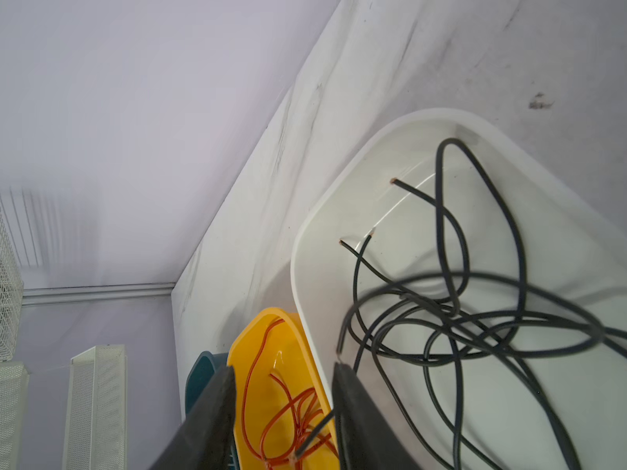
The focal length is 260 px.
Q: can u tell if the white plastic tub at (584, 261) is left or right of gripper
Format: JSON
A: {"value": "right"}
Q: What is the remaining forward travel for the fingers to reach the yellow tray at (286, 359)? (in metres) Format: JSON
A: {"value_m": 0.16}
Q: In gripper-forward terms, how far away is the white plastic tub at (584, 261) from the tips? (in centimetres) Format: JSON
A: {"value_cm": 5}
